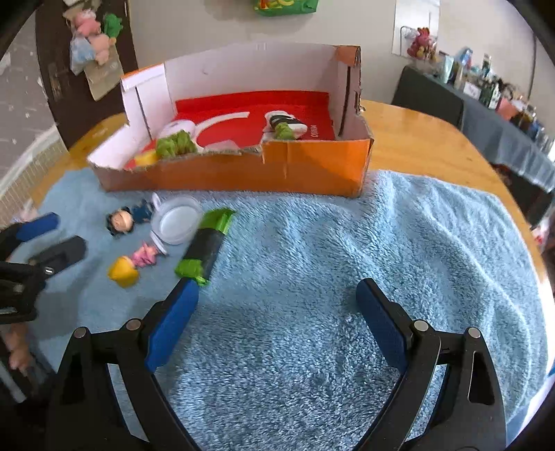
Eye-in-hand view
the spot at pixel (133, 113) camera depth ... 0.210 meters.
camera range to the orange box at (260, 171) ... 0.145 meters.
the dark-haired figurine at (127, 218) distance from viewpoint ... 0.144 meters.
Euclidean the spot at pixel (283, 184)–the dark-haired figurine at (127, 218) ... 0.130 meters.
